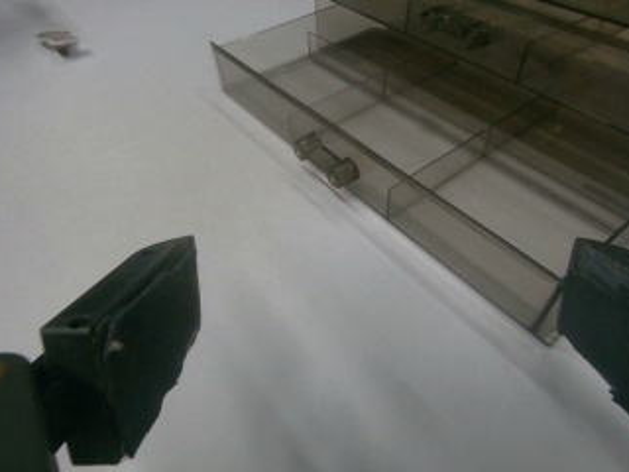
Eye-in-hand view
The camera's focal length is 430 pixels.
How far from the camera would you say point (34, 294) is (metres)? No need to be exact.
About 0.17 metres.
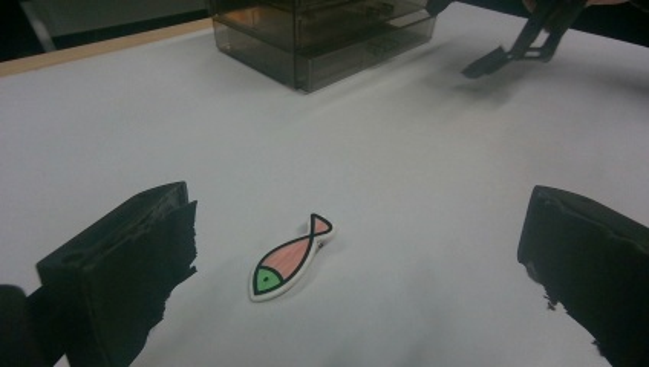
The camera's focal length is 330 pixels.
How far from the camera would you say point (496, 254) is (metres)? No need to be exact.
About 0.19 metres.
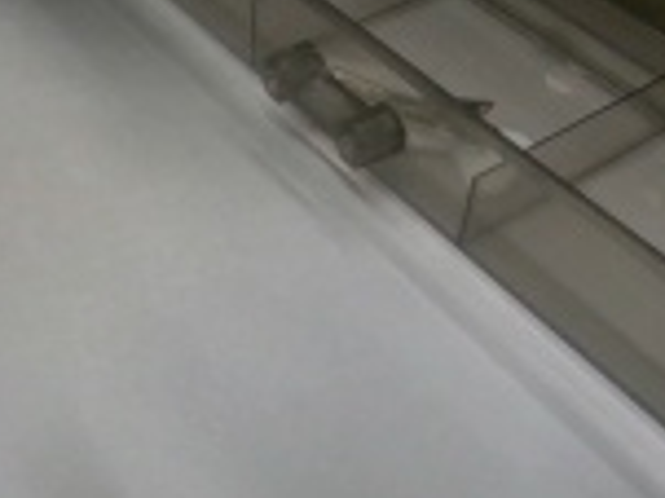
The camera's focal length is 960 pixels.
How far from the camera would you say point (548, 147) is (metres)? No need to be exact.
About 0.21 metres.
